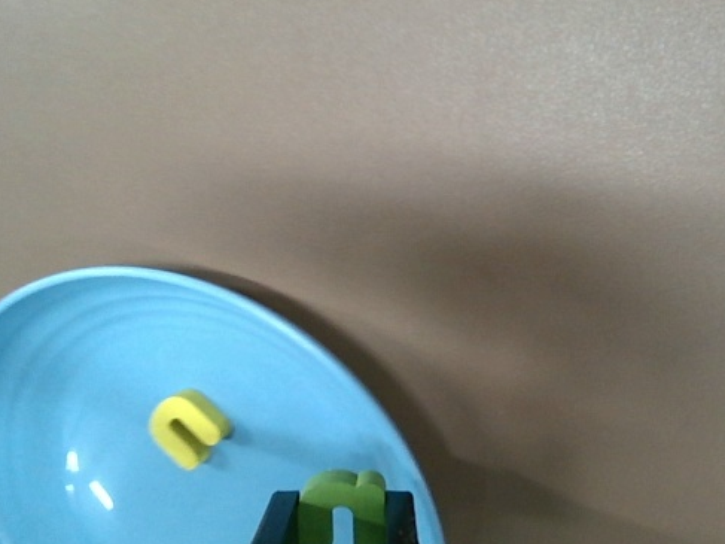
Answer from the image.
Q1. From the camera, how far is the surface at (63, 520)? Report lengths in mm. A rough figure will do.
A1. Approx. 217 mm

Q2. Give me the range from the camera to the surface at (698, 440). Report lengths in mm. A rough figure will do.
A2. Approx. 160 mm

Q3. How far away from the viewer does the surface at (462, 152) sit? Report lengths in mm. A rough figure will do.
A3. Approx. 162 mm

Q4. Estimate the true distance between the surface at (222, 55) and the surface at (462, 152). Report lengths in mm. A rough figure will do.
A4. Approx. 77 mm

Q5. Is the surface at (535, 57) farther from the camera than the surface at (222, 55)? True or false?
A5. False

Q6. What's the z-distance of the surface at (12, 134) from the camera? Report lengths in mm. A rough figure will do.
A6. Approx. 203 mm

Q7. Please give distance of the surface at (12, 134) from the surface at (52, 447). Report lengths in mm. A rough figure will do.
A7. Approx. 112 mm

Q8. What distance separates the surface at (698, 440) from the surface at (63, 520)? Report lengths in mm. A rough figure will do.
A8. Approx. 224 mm

